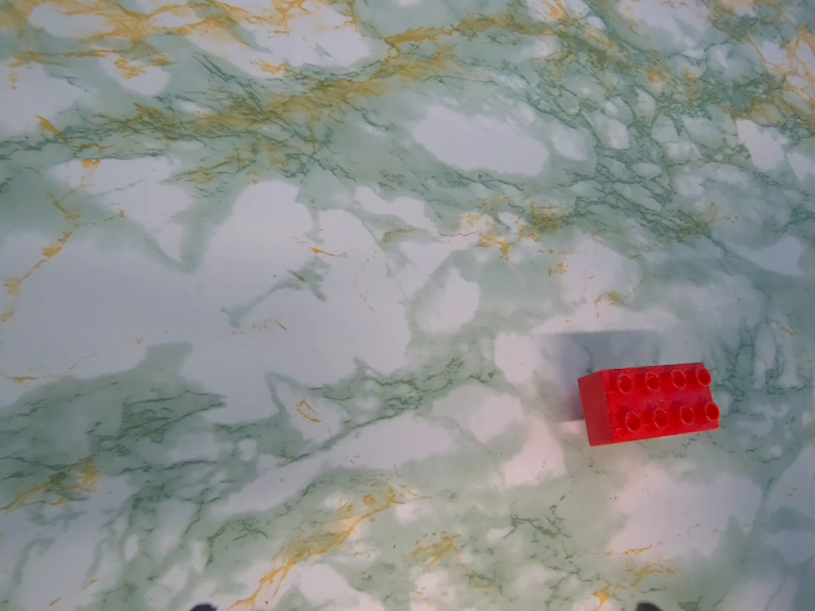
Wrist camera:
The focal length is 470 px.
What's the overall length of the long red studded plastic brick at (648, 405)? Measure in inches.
2.6 inches

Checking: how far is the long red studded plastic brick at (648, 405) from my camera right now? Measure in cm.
22.0 centimeters

